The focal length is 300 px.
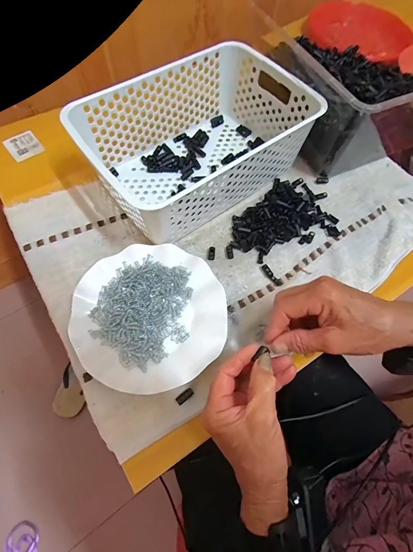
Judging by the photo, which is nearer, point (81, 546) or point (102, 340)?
point (102, 340)

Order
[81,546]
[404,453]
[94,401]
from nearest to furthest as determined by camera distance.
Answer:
[94,401], [404,453], [81,546]

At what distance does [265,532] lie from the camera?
24.8cm

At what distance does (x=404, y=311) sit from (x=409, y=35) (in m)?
0.759

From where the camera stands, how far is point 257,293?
404 millimetres

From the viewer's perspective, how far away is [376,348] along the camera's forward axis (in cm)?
26.5

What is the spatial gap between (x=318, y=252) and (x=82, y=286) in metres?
0.330

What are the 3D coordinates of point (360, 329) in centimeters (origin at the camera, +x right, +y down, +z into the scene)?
(13.6, 4.7, 26.3)

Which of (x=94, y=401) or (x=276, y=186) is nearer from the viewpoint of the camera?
(x=94, y=401)

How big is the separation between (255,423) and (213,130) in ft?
1.555

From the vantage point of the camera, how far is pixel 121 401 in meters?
0.333

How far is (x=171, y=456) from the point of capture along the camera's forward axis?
1.110ft

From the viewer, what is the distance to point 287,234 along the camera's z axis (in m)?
0.437

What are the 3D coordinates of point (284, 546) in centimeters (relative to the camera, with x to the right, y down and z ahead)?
(6.4, 22.2, 24.4)

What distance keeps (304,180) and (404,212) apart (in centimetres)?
16.5

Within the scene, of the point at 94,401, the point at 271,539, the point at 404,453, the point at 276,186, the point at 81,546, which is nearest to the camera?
the point at 271,539

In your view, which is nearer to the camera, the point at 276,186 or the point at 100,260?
the point at 100,260

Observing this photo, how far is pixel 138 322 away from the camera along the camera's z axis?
0.359m

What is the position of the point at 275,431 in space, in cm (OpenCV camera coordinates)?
(6.0, 13.6, 25.8)

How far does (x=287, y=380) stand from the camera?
1.031ft

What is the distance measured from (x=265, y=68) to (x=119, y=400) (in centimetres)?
50.0

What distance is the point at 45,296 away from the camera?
15.19 inches

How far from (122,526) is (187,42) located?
109.5cm
